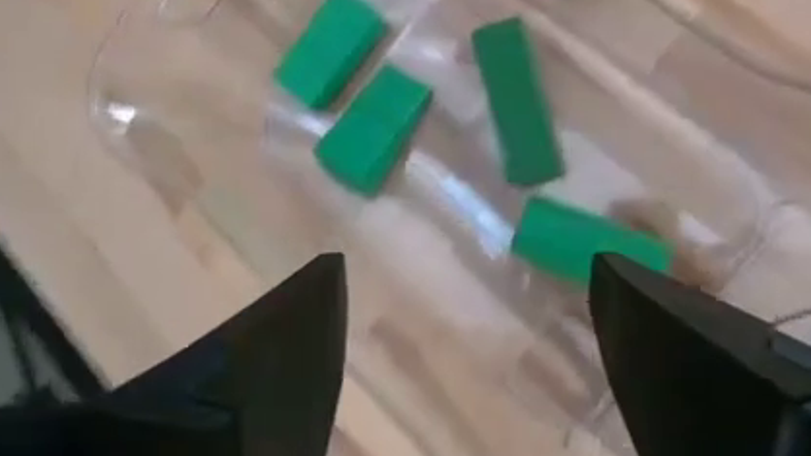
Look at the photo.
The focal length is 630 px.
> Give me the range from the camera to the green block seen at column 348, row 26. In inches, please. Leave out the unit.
12.6
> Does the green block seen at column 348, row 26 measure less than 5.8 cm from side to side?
yes
